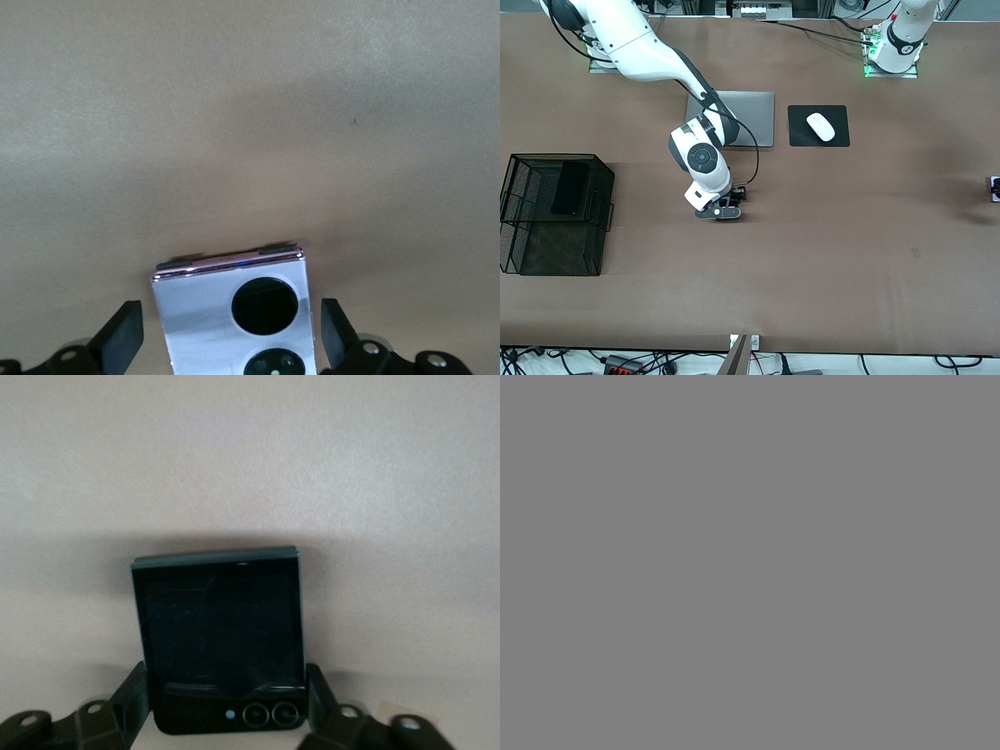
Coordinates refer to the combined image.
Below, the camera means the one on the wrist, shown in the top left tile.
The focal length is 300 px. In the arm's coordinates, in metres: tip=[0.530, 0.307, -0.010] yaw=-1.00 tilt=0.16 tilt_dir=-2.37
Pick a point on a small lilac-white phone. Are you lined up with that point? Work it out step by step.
Small lilac-white phone: at (211, 312)
Where the gripper would land: (233, 305)
Gap right in the image ≈ -0.010 m
Gap up in the image ≈ 0.006 m (as if seen from straight overhead; perspective puts the point's pixel below the landing spot)
Image right, in the arm's axes = (cos(yaw), sin(yaw)) = (cos(-1.00), sin(-1.00)) = (0.540, -0.841)
Image up, in the arm's axes = (-sin(yaw), cos(yaw)) = (0.841, 0.540)
Move = gap right × image right + gap up × image up = -0.010 × (0.540, -0.841) + 0.006 × (0.841, 0.540) = (0.000, 0.012) m
Target = tip + move = (0.530, 0.307) + (0.000, 0.012) = (0.530, 0.319) m
Distance to move = √(0.000² + 0.012²) = 0.012 m
Lined up (within 0.02 m)? 0.012 < 0.02, so yes
